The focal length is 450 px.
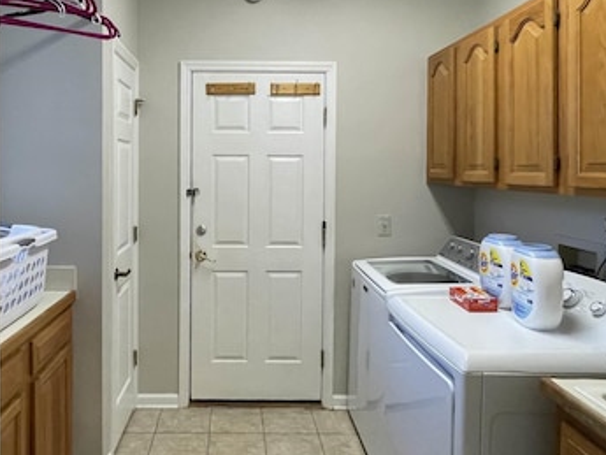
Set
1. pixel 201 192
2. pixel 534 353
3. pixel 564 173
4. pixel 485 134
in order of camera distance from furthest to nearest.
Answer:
pixel 201 192
pixel 485 134
pixel 564 173
pixel 534 353

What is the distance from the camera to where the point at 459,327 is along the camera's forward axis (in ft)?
5.48

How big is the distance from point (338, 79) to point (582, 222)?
56.7 inches

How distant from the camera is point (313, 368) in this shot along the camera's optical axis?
116 inches

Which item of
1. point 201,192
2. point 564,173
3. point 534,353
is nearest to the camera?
point 534,353

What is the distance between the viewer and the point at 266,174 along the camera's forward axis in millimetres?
2746

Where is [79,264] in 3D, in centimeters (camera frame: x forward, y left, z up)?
(191, 102, -16)

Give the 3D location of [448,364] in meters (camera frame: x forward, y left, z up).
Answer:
(1.53, -0.43, -0.41)

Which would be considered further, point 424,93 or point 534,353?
point 424,93

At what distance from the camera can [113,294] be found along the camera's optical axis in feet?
6.79

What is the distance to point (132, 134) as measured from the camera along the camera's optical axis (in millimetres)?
2413

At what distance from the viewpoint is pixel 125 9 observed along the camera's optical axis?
2.14 m

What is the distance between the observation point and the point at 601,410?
125cm

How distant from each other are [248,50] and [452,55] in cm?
115

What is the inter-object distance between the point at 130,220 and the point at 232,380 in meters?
1.19

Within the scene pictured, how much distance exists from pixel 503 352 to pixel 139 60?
2.31 m

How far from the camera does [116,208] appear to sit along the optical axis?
211cm

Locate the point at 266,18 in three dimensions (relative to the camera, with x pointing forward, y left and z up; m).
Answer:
(2.59, 0.24, 1.29)

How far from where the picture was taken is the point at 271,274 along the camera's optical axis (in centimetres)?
283

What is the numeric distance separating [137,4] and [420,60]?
1775mm

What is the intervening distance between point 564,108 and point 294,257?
1612 millimetres

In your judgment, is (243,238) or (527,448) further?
(243,238)
